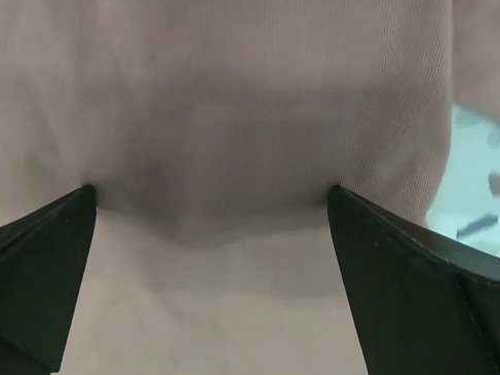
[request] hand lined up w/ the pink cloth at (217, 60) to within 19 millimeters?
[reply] No
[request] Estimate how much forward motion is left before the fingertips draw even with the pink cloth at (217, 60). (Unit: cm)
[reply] Roughly 2.9 centimeters
